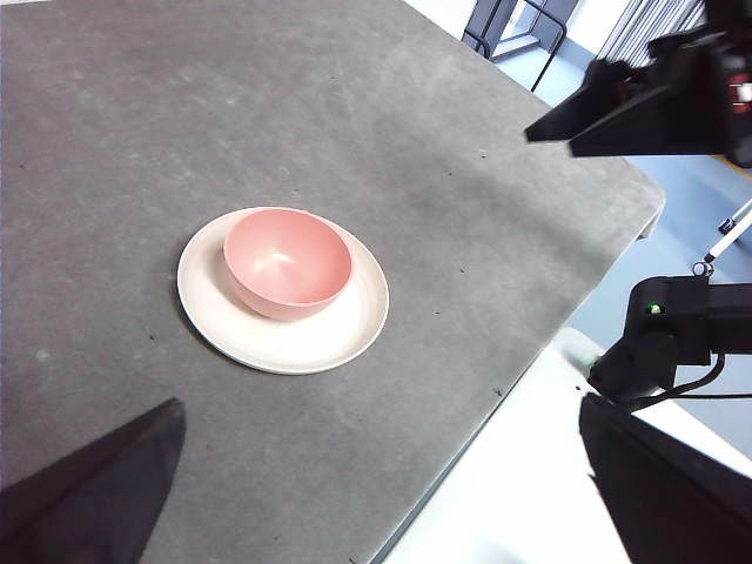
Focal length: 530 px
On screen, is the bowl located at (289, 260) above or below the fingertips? above
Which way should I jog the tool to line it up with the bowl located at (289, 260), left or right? left
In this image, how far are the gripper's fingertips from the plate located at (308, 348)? 0.384 m
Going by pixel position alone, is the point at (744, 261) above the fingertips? yes
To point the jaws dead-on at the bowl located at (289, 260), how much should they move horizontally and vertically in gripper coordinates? left by 0.099 m, down by 0.099 m
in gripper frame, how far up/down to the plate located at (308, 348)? down by 0.161 m
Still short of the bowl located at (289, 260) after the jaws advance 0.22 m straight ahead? yes
